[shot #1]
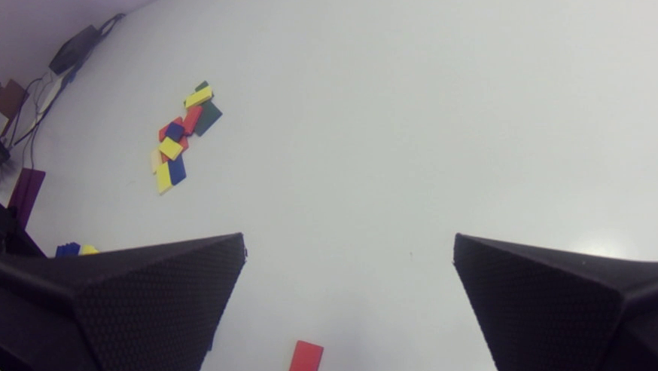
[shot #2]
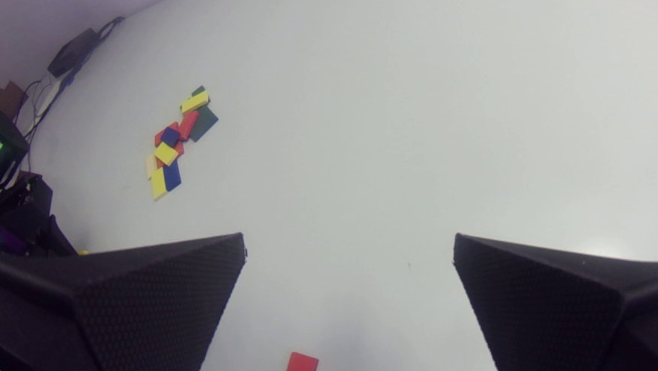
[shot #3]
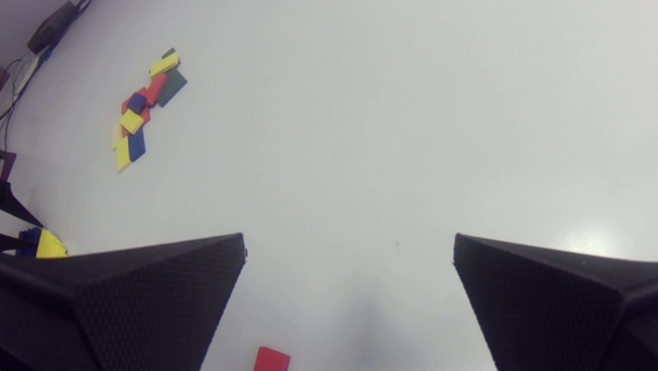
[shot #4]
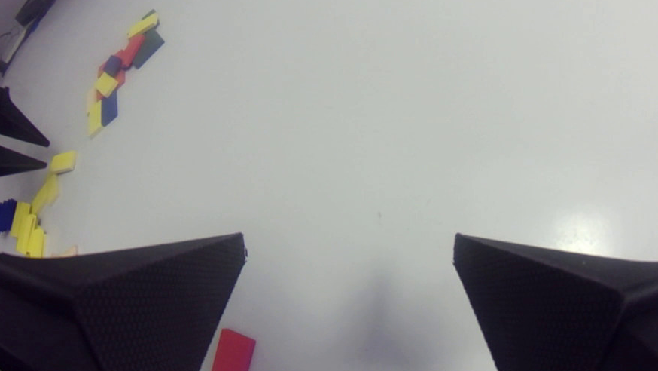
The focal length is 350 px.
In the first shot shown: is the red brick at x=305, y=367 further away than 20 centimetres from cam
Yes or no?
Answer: Yes.
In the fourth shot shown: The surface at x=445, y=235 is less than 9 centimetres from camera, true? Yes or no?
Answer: No.
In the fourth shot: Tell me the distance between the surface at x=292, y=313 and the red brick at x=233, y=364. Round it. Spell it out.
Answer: Five centimetres.
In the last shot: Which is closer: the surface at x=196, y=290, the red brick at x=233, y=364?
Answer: The surface at x=196, y=290.
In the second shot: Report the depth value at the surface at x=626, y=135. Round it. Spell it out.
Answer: Twenty-two centimetres.
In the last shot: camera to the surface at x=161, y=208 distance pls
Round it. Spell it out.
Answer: Twenty-three centimetres.
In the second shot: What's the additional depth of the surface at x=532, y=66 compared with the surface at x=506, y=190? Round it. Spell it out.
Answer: Four centimetres.
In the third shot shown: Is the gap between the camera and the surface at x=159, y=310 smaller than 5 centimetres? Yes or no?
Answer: No.
